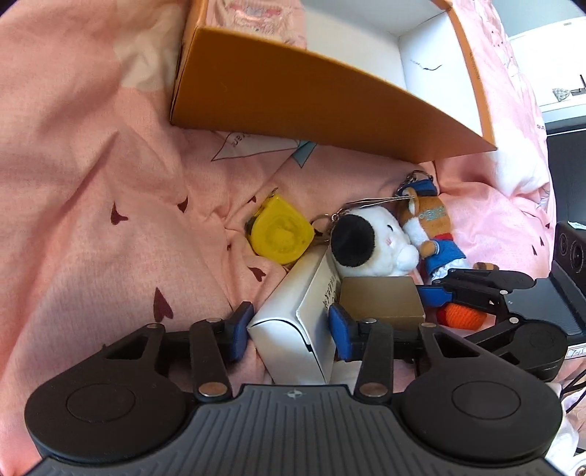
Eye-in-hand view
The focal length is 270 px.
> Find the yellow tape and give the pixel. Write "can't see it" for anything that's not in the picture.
column 279, row 236
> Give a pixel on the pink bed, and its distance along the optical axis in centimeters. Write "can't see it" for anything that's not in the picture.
column 91, row 164, 9.9 cm
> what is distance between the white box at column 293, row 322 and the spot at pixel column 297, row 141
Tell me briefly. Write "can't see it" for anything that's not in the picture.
~17.4 cm
